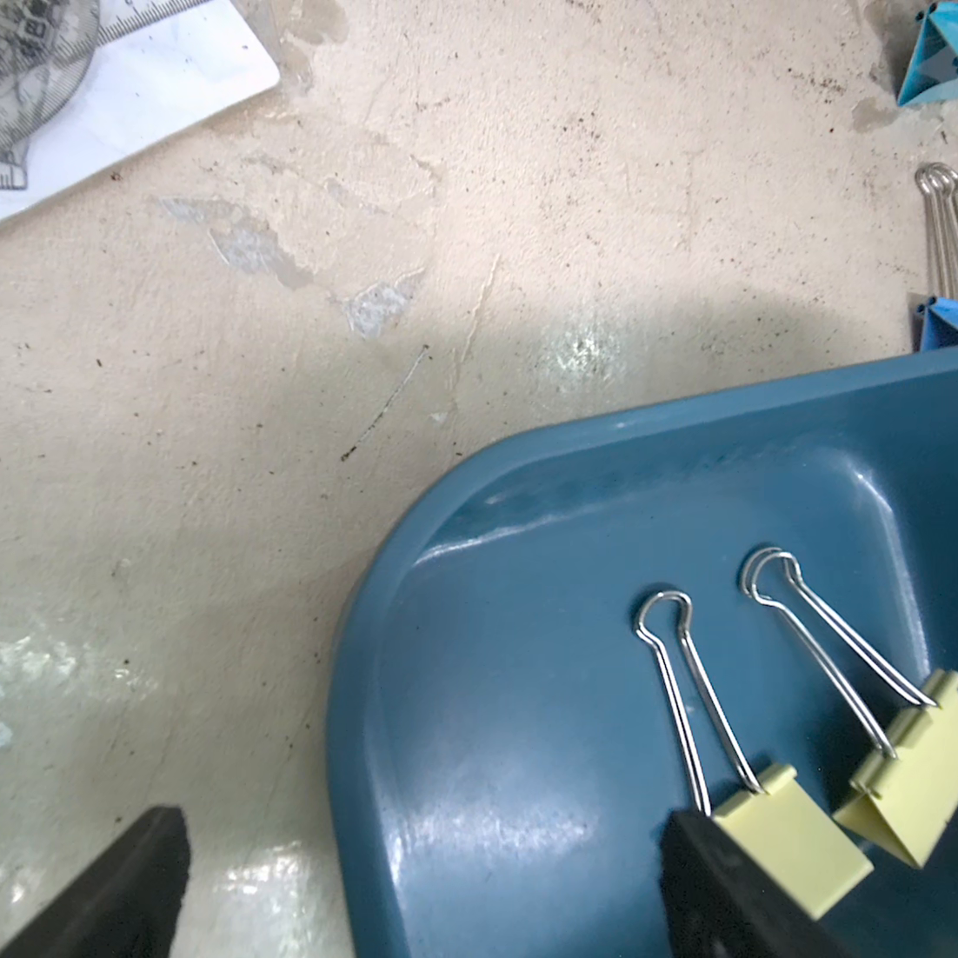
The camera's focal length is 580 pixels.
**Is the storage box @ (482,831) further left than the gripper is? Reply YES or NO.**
NO

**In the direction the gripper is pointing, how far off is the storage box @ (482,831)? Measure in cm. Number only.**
3.8

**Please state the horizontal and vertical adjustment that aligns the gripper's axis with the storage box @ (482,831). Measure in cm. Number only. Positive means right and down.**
[1.1, 5.2]

